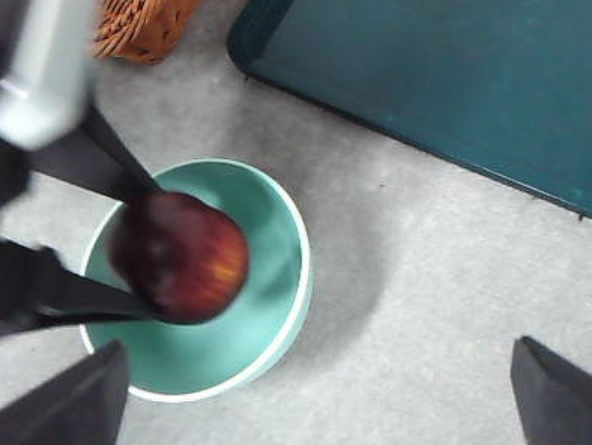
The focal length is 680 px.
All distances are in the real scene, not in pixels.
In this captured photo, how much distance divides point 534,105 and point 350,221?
0.116m

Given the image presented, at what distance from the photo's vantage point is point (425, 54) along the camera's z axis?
1.269 ft

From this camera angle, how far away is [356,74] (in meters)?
0.397

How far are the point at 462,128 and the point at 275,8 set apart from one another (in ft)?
0.500

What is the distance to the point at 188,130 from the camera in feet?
1.394

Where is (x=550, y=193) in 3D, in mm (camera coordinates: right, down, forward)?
(127, -15, 334)

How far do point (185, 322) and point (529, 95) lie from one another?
21.5 centimetres

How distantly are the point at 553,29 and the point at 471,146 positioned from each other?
0.083 m

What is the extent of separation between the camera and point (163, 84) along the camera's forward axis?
444 millimetres

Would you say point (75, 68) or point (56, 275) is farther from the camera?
point (56, 275)

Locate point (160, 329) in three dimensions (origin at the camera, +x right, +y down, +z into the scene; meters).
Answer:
(-0.073, 0.058, 0.371)

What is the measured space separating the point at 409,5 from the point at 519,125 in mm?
105

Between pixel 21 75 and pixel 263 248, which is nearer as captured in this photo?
pixel 21 75

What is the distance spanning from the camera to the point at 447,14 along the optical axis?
1.285 ft

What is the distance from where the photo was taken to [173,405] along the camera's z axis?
14.38 inches

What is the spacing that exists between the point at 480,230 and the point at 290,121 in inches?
5.18

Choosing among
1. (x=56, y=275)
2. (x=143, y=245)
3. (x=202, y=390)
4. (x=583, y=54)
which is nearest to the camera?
(x=56, y=275)

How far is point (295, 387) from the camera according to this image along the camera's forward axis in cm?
34.8

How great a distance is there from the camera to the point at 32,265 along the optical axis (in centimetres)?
25.2

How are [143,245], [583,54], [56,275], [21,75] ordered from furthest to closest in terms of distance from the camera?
[583,54] → [143,245] → [56,275] → [21,75]

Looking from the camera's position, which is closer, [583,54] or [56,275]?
[56,275]

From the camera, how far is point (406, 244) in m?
0.355

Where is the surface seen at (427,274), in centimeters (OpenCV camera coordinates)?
(6.7, 2.7, 34.6)
